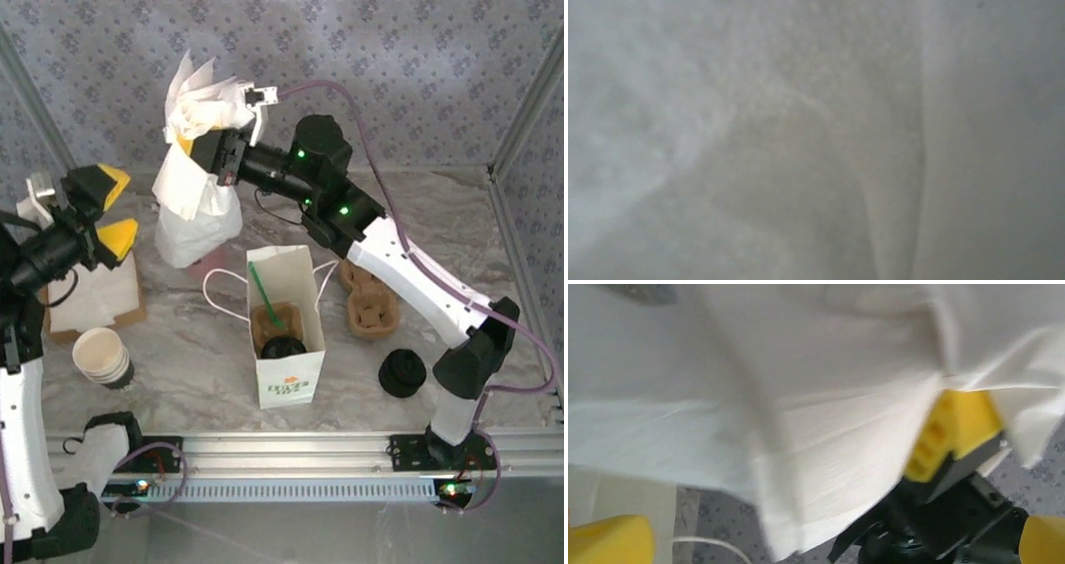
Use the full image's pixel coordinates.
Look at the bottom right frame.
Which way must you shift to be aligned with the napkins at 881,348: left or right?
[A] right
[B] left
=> [A] right
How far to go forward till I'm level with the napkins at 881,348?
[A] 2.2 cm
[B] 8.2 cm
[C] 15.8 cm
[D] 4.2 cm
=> [B] 8.2 cm
